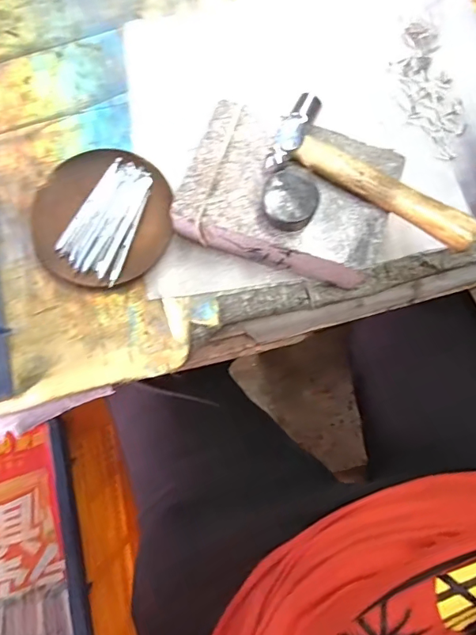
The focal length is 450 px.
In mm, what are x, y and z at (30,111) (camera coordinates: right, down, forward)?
(-188, -187, 386)

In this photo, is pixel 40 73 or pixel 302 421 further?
pixel 302 421

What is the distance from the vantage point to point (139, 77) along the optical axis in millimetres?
387

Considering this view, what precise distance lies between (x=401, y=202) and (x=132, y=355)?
9.11 inches

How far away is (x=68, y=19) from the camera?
0.397 meters

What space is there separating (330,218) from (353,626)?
0.240m

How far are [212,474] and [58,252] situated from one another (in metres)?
0.242

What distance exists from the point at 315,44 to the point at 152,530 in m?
0.464

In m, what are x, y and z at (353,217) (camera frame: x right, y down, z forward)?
(0.081, -0.072, 0.314)

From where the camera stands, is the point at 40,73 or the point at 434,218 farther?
the point at 40,73

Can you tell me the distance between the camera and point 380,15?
1.311ft

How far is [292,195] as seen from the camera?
0.295m

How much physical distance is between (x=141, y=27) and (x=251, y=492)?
452 mm

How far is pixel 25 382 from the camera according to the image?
0.360 metres

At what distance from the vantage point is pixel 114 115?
0.379 metres

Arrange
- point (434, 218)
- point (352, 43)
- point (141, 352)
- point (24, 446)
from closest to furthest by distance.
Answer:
point (434, 218) → point (141, 352) → point (352, 43) → point (24, 446)

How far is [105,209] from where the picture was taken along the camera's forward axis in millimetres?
360

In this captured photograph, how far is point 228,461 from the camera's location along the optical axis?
1.436ft

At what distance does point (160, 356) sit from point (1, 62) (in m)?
0.310

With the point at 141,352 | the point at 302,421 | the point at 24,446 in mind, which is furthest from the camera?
the point at 302,421

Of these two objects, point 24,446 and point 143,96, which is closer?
point 143,96

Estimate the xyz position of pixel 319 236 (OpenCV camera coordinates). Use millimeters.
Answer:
(57, -58, 312)

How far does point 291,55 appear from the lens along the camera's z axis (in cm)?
39.9
